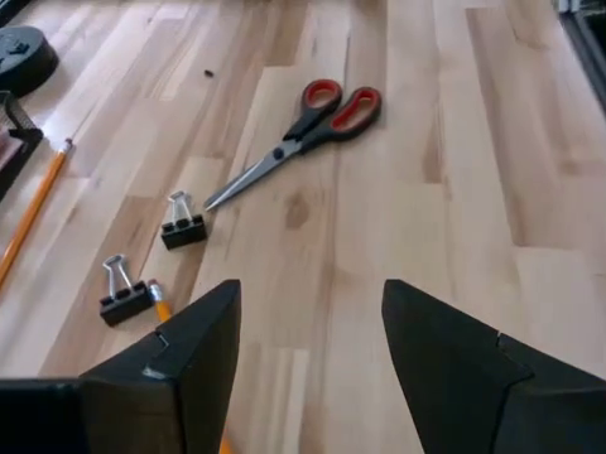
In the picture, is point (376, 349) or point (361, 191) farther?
point (361, 191)

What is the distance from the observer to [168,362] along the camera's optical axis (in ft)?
0.20

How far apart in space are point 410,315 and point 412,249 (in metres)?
0.22

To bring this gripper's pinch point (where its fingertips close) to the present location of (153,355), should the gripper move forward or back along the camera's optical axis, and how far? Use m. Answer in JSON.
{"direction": "back", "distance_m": 0.045}

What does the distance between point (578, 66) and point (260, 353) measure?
40.7cm

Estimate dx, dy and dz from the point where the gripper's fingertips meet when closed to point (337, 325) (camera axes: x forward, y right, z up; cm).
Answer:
(15.7, 1.8, -4.5)

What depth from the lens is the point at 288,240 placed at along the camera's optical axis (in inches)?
12.22

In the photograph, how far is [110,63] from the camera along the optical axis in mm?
481

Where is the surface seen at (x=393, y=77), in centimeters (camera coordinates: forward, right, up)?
(42.0, 9.1, 15.2)

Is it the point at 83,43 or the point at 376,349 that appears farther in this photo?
the point at 83,43

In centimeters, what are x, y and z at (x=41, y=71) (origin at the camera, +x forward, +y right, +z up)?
(46.4, -30.9, 18.4)

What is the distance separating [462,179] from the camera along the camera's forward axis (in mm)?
333

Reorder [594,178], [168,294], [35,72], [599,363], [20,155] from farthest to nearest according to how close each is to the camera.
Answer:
[35,72] > [20,155] > [594,178] > [168,294] > [599,363]

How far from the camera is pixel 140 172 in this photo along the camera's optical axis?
0.37m

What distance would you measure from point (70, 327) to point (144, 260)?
6.9cm

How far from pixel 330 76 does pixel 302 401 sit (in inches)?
12.75

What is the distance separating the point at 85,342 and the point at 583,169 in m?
0.40

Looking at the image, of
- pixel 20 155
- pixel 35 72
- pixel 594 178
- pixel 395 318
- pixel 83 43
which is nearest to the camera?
pixel 395 318

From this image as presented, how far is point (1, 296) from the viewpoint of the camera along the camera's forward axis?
0.30 m

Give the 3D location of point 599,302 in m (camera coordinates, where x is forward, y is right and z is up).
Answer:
(0.266, 0.187, -0.048)

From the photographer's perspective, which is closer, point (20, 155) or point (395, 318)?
point (395, 318)

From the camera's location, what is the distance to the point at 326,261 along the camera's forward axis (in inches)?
11.68

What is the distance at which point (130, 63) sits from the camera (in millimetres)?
477

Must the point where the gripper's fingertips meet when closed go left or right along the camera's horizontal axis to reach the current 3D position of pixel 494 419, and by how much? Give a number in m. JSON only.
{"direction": "right", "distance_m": 0.024}

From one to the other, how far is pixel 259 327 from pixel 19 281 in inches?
7.67

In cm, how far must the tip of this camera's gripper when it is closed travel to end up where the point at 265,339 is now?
16.6

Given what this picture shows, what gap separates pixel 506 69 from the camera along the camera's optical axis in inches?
16.27
